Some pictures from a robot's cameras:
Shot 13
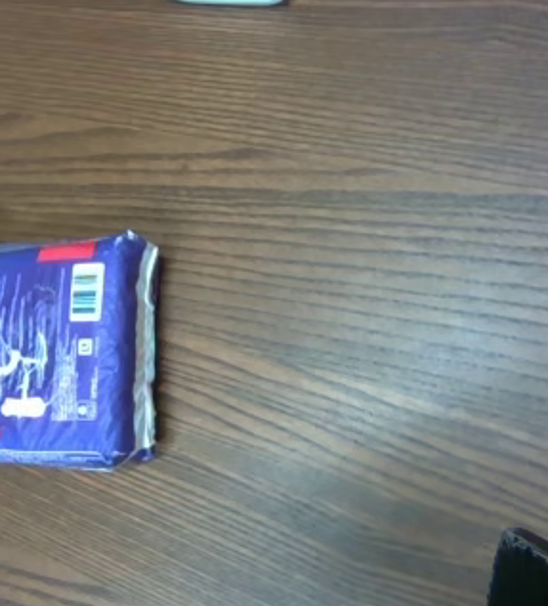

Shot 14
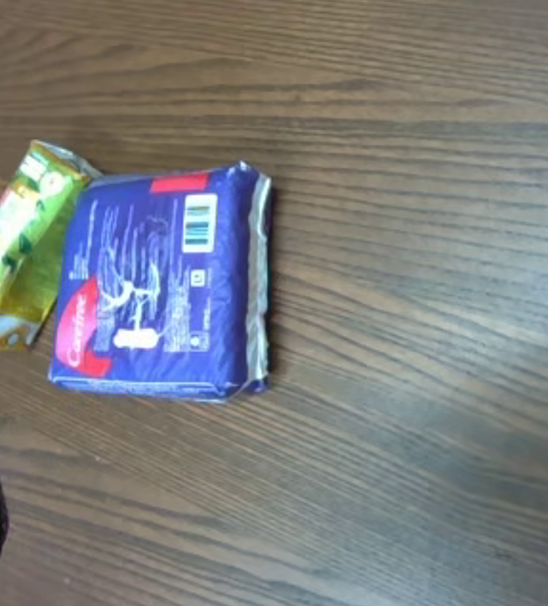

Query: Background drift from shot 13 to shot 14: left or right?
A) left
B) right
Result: B
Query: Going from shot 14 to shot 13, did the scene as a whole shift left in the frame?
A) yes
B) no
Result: A
